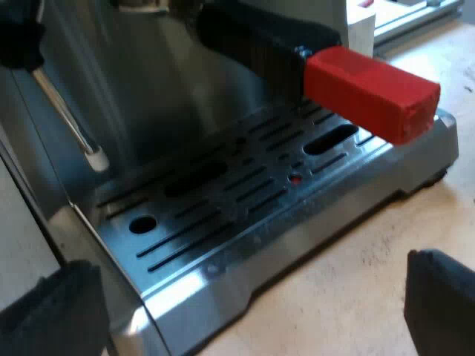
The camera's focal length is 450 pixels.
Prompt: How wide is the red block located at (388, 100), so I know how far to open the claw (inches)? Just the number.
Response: 1.0

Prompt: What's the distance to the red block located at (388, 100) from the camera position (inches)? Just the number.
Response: 5.6

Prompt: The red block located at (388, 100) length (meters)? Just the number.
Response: 0.048

